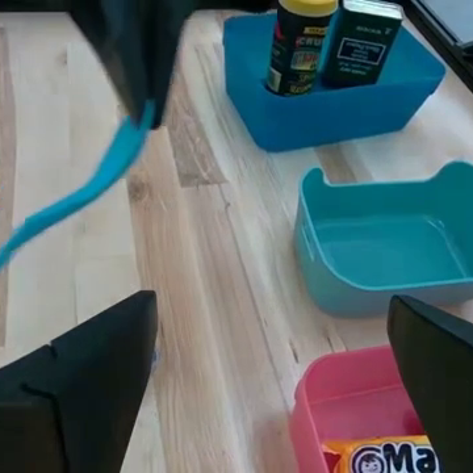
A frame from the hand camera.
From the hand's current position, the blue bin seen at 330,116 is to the right.
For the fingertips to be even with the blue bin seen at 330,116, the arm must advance 0.29 m.
